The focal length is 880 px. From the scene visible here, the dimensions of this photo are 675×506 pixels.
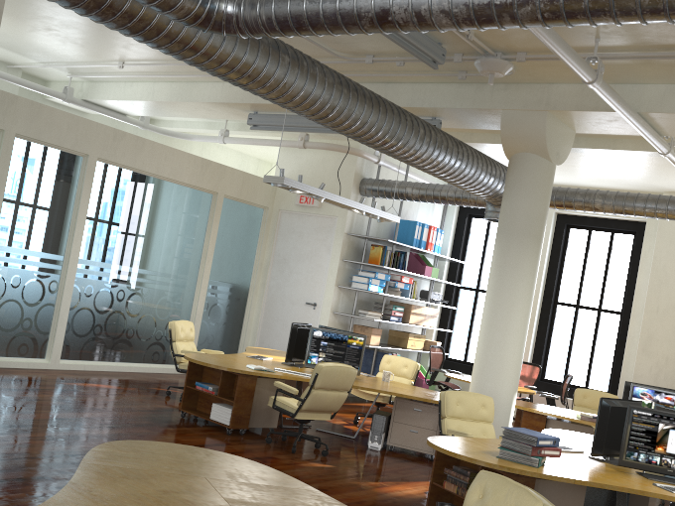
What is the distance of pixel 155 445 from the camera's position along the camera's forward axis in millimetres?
4822

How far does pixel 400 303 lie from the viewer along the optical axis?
53.4 ft

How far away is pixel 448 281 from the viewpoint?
714 inches

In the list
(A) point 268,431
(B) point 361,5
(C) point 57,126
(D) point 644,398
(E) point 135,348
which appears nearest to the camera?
(B) point 361,5

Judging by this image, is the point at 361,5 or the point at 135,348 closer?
the point at 361,5

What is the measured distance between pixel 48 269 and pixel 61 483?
19.1 ft

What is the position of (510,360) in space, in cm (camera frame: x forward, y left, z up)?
(1032, -191, -121)

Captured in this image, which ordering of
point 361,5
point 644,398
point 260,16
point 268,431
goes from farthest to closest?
point 644,398 > point 268,431 > point 260,16 > point 361,5

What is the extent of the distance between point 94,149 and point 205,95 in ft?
5.99

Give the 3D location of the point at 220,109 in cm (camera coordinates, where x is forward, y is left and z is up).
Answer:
(1302, 174, 214)

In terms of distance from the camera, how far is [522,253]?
1035cm

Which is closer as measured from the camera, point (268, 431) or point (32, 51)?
point (268, 431)

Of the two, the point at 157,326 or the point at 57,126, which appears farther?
the point at 157,326

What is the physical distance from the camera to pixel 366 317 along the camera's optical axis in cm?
1481

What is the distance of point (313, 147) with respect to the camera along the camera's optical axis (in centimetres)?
1453

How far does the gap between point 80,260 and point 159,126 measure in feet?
17.3

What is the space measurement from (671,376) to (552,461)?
351 inches

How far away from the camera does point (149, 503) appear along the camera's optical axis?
367 centimetres

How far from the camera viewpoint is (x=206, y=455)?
485 cm

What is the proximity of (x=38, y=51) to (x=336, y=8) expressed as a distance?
818cm

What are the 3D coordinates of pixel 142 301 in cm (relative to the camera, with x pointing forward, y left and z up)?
(1328, 299, -74)

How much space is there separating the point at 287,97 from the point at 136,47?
427 centimetres

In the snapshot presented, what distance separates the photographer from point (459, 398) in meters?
9.01
